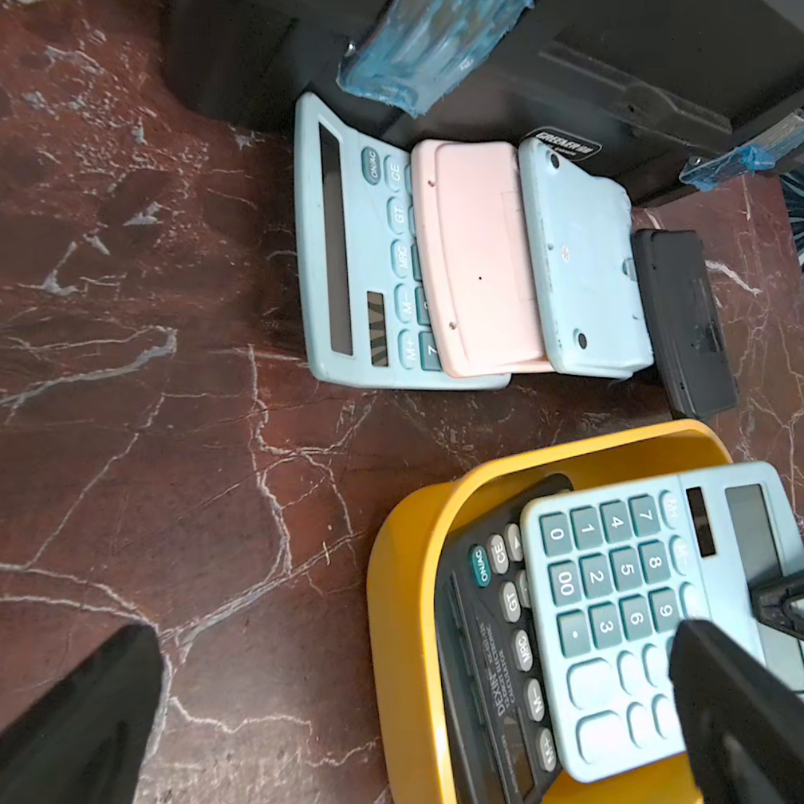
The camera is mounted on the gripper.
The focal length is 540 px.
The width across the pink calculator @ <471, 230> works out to 5.8 cm.
